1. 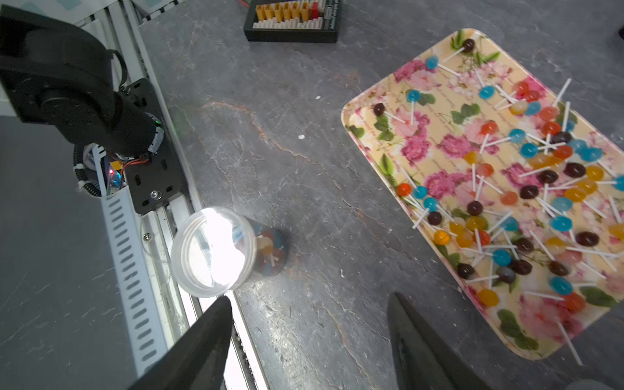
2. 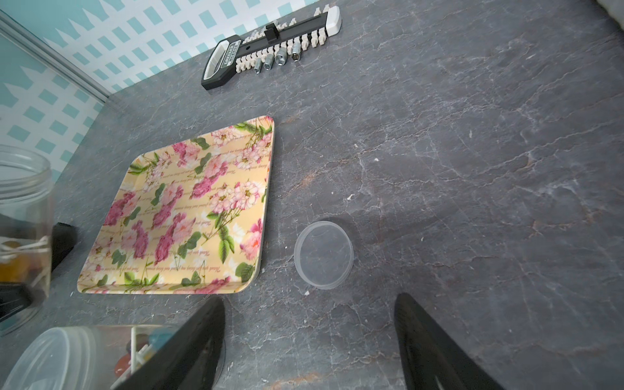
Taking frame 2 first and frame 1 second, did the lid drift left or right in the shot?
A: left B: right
A
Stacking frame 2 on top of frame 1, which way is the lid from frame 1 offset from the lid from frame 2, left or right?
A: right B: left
B
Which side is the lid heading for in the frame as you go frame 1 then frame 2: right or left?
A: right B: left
A
